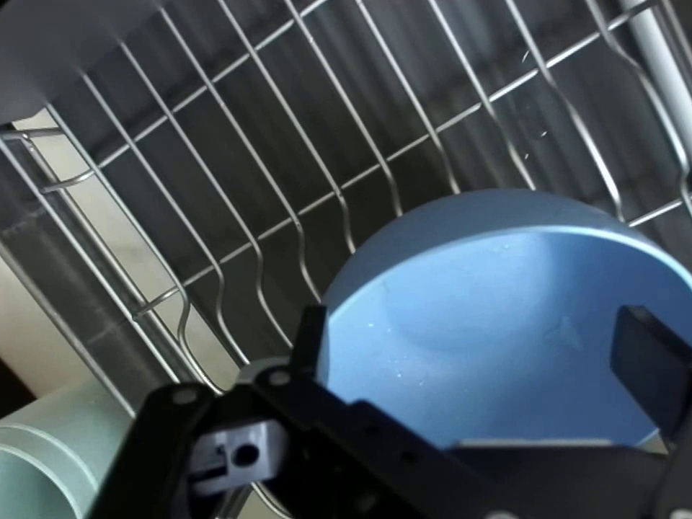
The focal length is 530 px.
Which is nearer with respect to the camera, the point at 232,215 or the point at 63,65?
the point at 63,65

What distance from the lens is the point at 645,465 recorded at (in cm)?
8.8

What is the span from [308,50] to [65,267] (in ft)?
0.59

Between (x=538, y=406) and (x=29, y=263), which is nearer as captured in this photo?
(x=538, y=406)

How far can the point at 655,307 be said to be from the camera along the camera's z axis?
0.18 m

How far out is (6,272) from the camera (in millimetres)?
420

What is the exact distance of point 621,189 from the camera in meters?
0.27

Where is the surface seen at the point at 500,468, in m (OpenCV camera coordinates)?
(0.026, 0.036, 0.089)

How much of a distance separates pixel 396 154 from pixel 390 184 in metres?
0.02

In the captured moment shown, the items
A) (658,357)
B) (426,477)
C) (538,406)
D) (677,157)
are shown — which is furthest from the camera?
(677,157)

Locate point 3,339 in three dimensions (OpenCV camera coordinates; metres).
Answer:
(-0.277, 0.065, 0.443)

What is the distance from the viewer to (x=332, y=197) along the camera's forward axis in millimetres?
302

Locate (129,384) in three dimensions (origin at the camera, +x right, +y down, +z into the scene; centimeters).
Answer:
(-12.0, 7.0, 30.1)

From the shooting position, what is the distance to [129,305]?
1.075 feet

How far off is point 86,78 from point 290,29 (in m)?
0.12

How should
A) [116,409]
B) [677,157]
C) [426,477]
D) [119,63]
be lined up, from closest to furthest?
[426,477]
[677,157]
[119,63]
[116,409]

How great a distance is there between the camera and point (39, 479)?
348 mm

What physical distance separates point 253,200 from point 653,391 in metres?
0.24

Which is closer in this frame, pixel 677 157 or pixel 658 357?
pixel 658 357

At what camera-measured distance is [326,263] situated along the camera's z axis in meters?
0.32

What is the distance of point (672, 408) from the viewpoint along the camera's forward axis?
12.5 cm

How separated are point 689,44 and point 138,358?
316mm

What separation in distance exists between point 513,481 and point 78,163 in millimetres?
328
